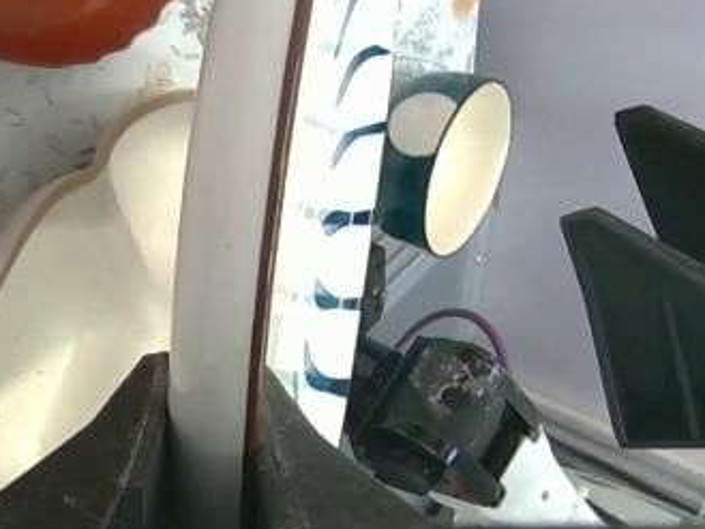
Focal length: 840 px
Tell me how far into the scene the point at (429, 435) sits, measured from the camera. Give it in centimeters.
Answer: 46.3
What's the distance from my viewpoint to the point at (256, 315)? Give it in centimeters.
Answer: 10.0
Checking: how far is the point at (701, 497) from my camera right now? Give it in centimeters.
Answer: 77.9
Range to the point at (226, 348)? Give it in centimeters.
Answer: 10.1
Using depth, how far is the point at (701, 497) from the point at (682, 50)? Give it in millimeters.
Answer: 396
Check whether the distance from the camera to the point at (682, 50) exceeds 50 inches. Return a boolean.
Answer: false
